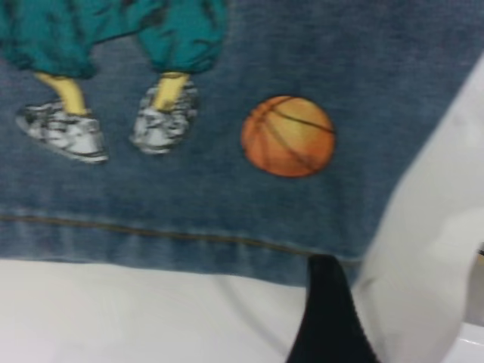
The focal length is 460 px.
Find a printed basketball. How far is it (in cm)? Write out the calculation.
Pixel: (287, 135)
Endpoints: (242, 130), (334, 142)
Apparent span = √((334 - 242)² + (142 - 130)²) = 93 px
Physical span ≈ 3.2 cm
Distance = focal length · physical span / apparent span = 460 · 3.2 / 93 = 15.8 cm
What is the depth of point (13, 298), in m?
0.174
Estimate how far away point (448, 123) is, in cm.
15.8
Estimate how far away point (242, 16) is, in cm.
13.3
